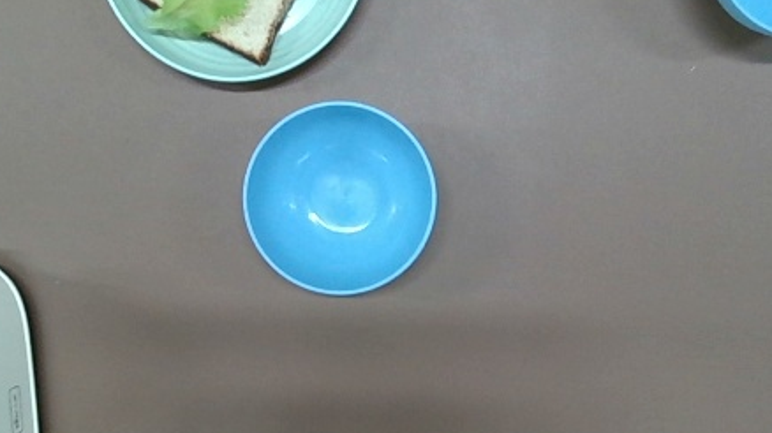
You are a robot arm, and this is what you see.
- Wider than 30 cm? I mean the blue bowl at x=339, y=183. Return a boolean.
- false
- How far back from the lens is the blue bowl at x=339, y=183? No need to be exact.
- 52 cm
